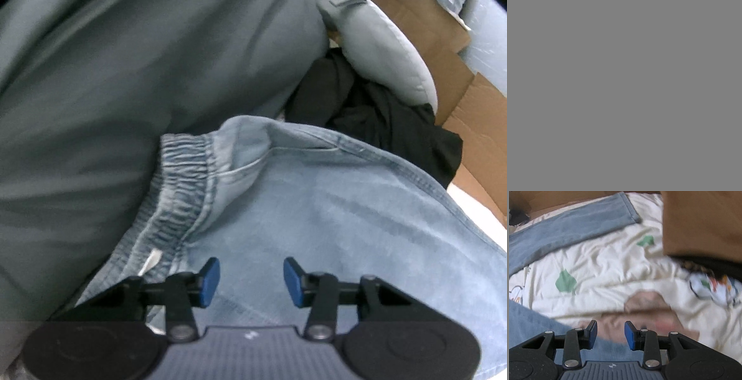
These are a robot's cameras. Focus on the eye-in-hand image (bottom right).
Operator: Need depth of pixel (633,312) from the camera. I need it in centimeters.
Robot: ~23.1 cm
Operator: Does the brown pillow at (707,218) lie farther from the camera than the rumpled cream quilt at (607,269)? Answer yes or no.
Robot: no
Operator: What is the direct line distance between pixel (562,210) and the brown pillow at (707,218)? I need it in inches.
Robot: ~20.8 in
